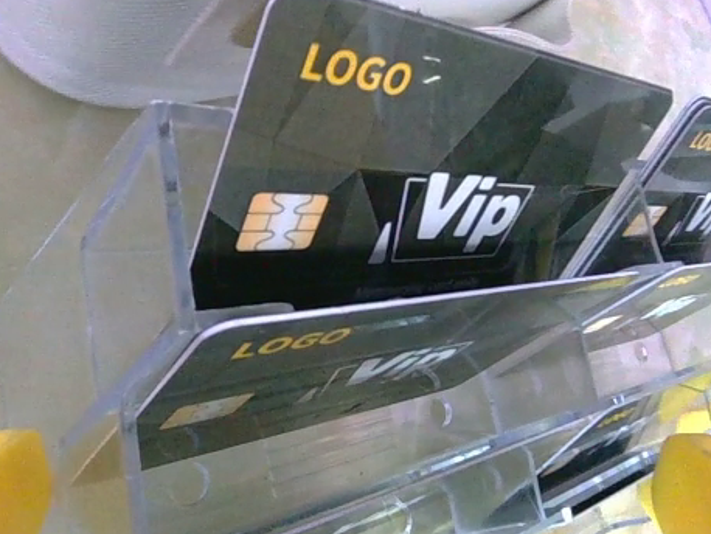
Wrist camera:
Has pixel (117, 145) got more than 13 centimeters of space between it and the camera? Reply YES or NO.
YES
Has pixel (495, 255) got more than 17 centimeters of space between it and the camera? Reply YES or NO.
NO
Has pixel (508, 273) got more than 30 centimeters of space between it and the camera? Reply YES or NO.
NO
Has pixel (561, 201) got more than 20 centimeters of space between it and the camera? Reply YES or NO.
NO
